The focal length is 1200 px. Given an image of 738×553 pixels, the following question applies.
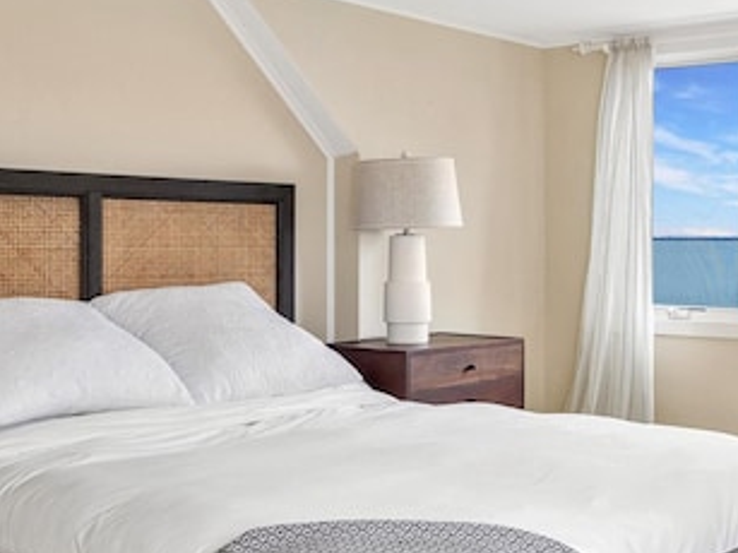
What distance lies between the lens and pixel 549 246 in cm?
628

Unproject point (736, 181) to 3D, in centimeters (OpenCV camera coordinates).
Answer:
(175, -45, 571)

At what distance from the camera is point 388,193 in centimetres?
475

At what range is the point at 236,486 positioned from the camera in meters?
2.56

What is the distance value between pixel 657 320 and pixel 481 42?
161 cm

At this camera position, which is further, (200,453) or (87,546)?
(200,453)

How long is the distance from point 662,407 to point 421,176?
197cm

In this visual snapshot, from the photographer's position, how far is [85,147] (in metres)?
4.06

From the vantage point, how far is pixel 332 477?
268 centimetres

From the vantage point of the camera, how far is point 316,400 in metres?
3.85

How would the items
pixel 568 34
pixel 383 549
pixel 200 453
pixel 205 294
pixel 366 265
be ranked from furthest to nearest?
pixel 568 34
pixel 366 265
pixel 205 294
pixel 200 453
pixel 383 549

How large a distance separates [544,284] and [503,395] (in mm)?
1452

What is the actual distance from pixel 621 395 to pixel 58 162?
10.1ft

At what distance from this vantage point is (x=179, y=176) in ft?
14.4

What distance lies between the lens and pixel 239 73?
4628 millimetres

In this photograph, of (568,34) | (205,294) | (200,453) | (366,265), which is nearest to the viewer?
(200,453)

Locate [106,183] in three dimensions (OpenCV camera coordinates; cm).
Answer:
(-89, -32, 407)

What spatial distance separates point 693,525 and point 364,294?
2.56 metres

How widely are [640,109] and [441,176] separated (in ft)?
4.98

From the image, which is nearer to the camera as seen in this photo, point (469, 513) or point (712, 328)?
point (469, 513)

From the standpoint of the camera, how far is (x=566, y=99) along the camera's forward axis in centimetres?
617

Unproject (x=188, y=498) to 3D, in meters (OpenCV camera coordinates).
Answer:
(-0.36, 0.45, 2.46)

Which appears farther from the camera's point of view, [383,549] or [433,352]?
[433,352]
